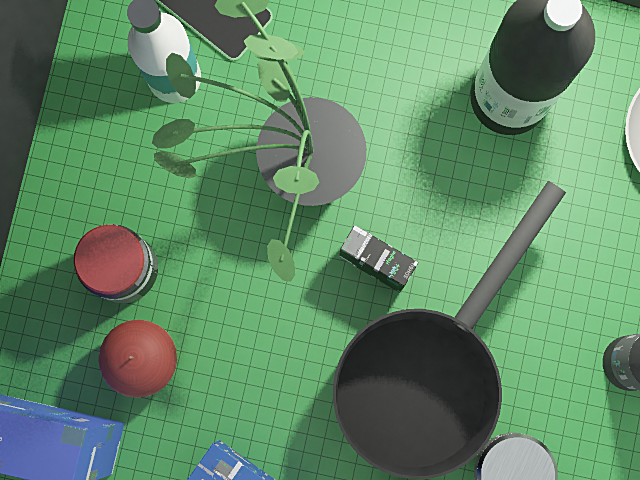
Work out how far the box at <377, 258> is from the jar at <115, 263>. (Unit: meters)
0.27 m
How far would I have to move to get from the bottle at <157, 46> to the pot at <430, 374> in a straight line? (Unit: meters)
0.45 m
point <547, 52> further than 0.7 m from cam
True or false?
true
